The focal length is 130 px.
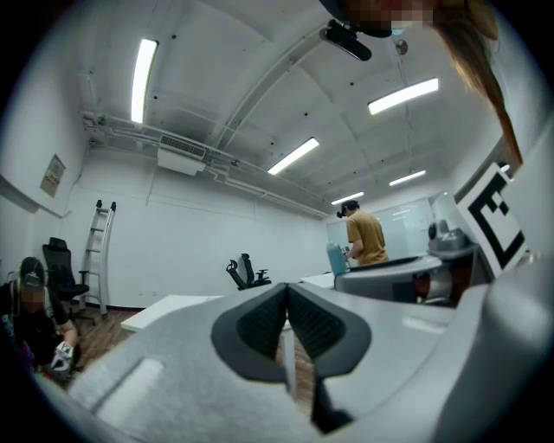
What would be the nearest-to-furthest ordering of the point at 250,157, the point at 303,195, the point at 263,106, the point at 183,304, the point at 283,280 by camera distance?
the point at 183,304 → the point at 263,106 → the point at 250,157 → the point at 283,280 → the point at 303,195

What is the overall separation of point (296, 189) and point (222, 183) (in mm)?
2302

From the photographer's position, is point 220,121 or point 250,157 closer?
point 220,121

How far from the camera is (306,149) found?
70.47 inches

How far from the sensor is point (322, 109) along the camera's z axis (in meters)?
1.745

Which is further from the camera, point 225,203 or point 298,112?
point 225,203

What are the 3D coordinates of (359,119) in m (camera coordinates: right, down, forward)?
(1.542, -1.937, 1.908)

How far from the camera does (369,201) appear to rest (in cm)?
400.3

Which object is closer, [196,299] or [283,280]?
[196,299]

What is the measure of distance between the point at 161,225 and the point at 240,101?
2284mm

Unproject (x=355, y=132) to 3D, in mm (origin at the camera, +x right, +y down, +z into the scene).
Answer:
(1597, -1847, 2221)

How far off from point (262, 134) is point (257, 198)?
1.528m

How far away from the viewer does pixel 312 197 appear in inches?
180.65

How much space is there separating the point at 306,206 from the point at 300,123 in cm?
237.5

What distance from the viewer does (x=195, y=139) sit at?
189.1 centimetres

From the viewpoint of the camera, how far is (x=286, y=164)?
214.8 cm

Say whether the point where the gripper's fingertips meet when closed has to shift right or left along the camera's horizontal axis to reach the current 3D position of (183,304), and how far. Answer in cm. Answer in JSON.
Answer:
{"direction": "left", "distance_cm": 54.8}

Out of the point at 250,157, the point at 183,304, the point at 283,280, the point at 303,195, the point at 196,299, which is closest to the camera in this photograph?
the point at 183,304

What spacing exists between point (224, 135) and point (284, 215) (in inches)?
98.66

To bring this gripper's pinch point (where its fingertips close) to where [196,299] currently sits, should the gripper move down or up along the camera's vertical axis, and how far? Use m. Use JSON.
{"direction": "down", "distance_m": 0.469}

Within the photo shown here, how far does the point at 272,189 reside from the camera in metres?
3.419

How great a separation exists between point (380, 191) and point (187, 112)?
5402 millimetres

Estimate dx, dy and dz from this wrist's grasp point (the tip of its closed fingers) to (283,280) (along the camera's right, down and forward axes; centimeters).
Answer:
(9.5, 149.5, 304.2)

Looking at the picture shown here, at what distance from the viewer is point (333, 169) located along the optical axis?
11.285 ft

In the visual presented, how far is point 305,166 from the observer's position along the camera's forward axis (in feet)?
10.731

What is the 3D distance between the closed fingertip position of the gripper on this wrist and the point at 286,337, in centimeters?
52.1

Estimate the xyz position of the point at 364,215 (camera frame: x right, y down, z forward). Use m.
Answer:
(0.758, -0.046, 1.041)
